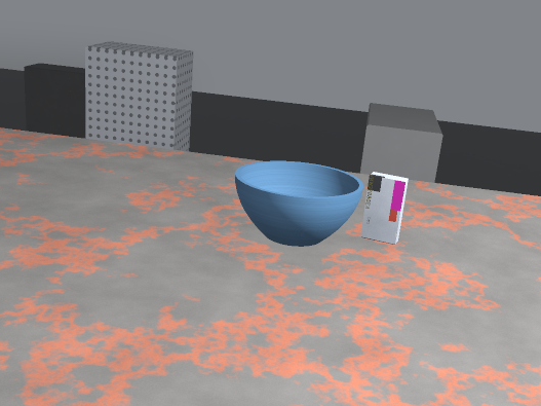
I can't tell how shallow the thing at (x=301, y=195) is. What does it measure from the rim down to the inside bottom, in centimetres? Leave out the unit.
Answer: 5
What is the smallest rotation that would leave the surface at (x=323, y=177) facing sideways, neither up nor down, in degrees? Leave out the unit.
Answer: 11
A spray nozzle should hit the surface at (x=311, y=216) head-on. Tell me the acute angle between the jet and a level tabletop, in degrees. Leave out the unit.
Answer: 19
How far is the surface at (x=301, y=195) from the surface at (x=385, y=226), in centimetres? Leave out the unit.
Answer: 8
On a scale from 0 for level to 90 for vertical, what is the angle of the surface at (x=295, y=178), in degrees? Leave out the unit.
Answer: 73
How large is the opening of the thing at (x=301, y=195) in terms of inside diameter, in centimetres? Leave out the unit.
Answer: 10
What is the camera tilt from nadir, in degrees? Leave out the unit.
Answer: 72
